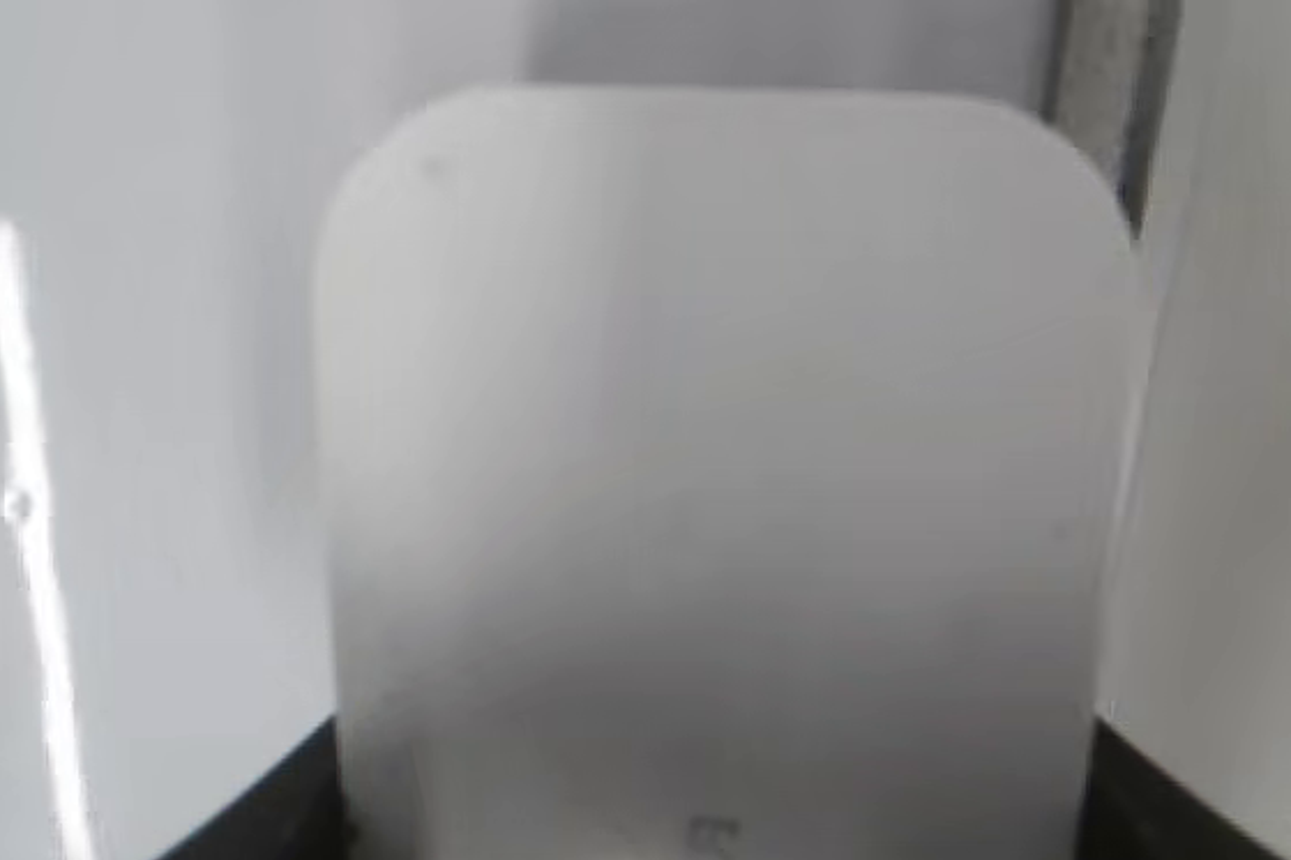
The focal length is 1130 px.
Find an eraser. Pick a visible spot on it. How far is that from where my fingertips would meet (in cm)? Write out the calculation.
Where the fingertips would meet: at (699, 748), depth ≈ 12.1 cm
Eraser: at (720, 459), depth ≈ 8.4 cm
Ahead = object depth - fingertip depth = 8.4 - 12.1 = -3.7 cm
Right of the fingertips ≈ 0.2 cm
Down from the fingertips ≈ -2.9 cm
Distance = √(ahead² + right² + down²) = √((-3.7)² + 0.2² + (-2.9)²) = 4.7 cm
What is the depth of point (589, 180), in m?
0.079
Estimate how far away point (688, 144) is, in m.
0.078
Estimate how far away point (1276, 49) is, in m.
0.132
